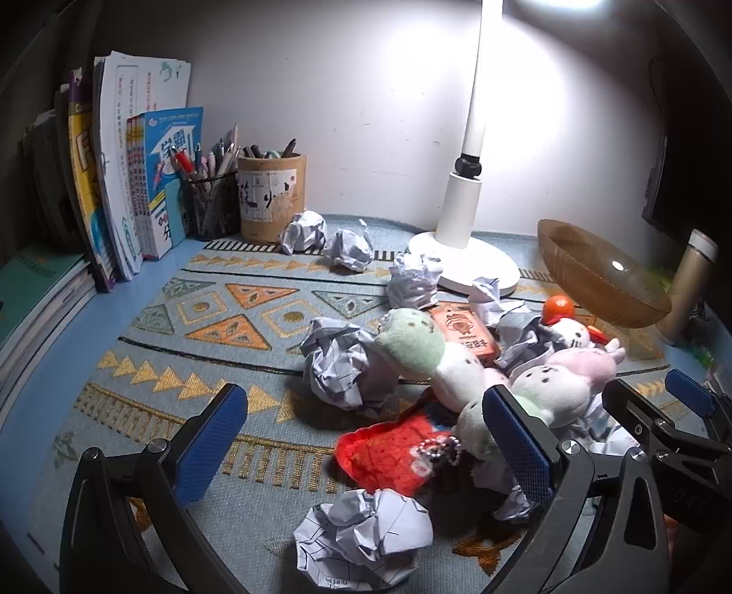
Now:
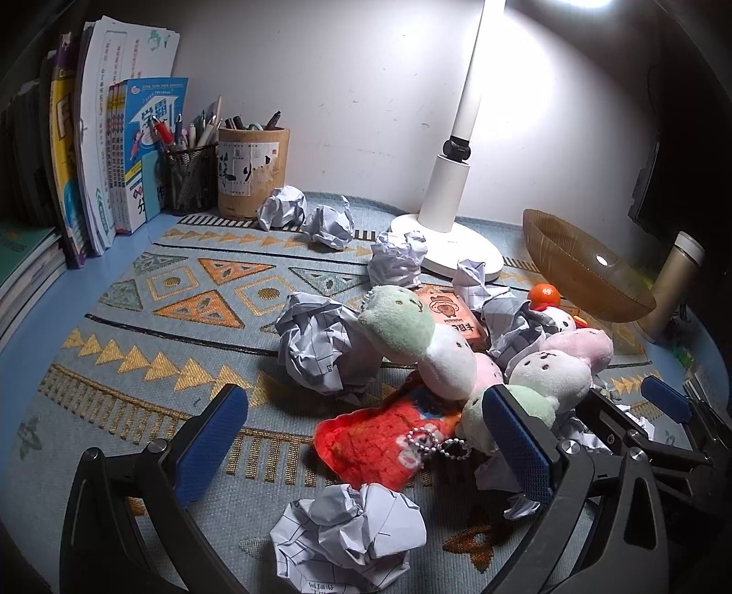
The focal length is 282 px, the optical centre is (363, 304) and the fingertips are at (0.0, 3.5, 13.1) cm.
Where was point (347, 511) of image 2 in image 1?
[361, 512]
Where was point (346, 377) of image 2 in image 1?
[365, 394]
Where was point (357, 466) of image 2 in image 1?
[374, 474]
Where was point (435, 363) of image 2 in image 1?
[445, 379]
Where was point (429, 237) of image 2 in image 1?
[445, 255]
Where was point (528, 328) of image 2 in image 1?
[536, 342]
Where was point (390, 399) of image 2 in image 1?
[406, 413]
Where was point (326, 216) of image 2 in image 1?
[345, 240]
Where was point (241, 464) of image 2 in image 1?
[269, 473]
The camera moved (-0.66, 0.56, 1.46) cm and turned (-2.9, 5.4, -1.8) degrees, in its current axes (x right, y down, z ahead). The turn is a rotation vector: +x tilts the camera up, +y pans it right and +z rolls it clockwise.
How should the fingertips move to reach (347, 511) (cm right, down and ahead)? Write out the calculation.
Same point in image 1: (361, 512)
Lens distortion: too large to triangulate
Depth ≈ 8.0 cm
Right of the camera ≈ -0.5 cm
Down from the camera ≈ 7.4 cm
From the fingertips = (right, down, depth) - fingertips = (-0.5, 7.4, 8.0) - (0.0, 3.5, 13.1) = (-0.5, 3.9, -5.1) cm
Is that point where the fingertips would close? no
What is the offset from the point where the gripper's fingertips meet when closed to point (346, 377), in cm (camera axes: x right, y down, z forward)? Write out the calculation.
Same point in image 1: (365, 394)
Lens distortion: small
With the camera's turn undone = (365, 394) rotated by (2.9, -5.4, 1.8) degrees = (336, 378)
Disparity in x = 336 - 346 = -10 px
Pixels from centre = 336 - 363 = -27 px
Depth = (focal length * move right - pixels from centre * move ahead) / disparity = (282 * (-0.66) - (-27) * 1.46) / (-10) = (-186.12 - (-39.42)) / (-10) = -146.7 / (-10) = 14.7 cm
Right of the camera = (x - centre x) * depth / focal length = (346 - 363) * 14.7 / 282 = -0.9 cm
Down from the camera = (y - centre y) * depth / focal length = (377 - 304) * 14.7 / 282 = 3.8 cm
From the fingertips = (right, down, depth) - fingertips = (-0.9, 3.8, 14.7) - (0.0, 3.5, 13.1) = (-0.9, 0.3, 1.6) cm
Is that point where the fingertips would close? maybe
